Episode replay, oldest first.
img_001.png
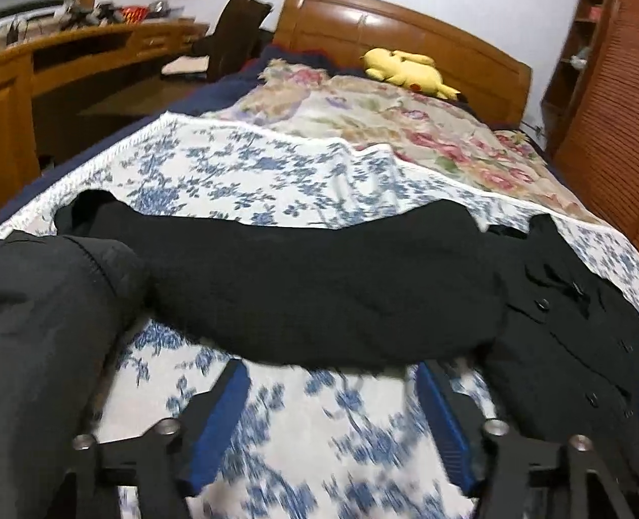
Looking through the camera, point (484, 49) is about 1.23m away.
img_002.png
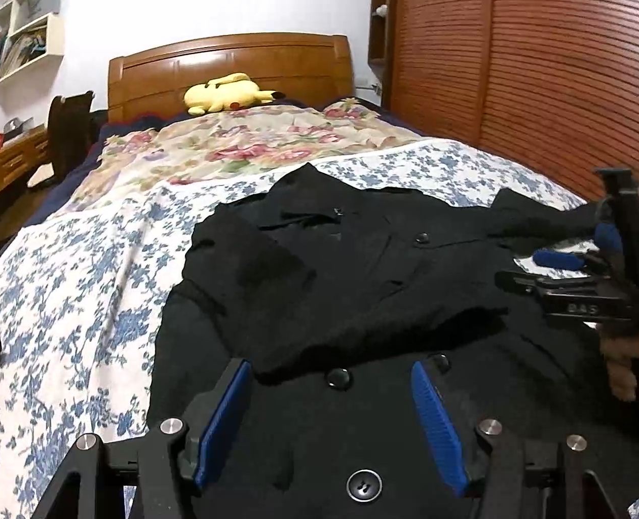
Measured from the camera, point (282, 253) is 0.37m away.
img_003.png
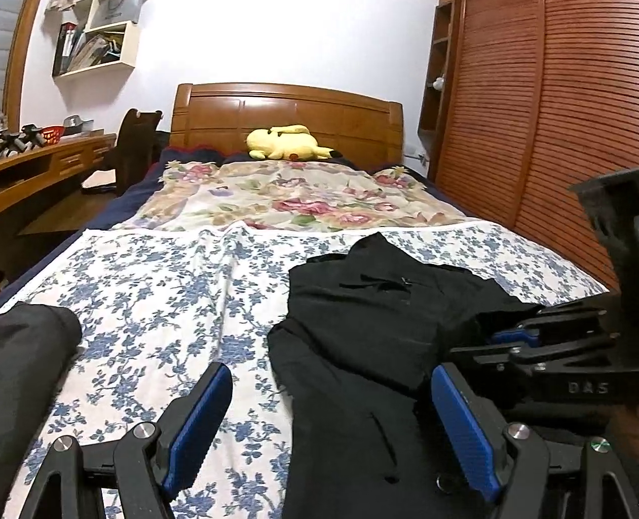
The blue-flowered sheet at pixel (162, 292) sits 0.46m from the camera.
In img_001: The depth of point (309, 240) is 0.27m.
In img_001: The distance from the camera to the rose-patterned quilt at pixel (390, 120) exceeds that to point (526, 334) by 0.64m.
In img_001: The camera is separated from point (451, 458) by 0.07m.
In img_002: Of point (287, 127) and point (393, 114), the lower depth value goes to point (287, 127).
